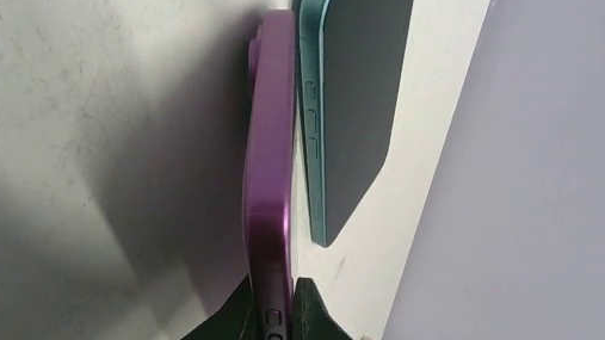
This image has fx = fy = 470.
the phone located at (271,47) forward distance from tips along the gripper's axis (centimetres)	1.7
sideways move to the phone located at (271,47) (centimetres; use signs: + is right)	-0.1
